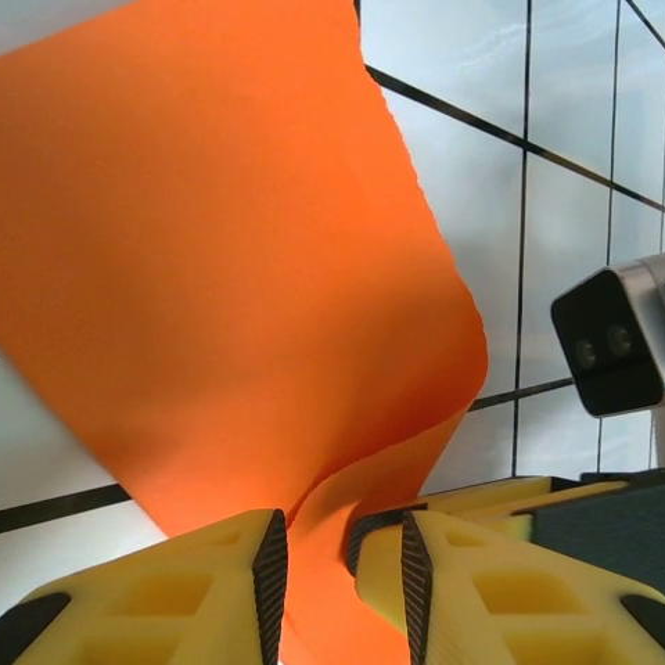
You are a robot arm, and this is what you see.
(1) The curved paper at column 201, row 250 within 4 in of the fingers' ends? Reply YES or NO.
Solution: YES
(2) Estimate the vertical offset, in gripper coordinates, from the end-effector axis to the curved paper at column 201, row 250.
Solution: up by 1.5 in
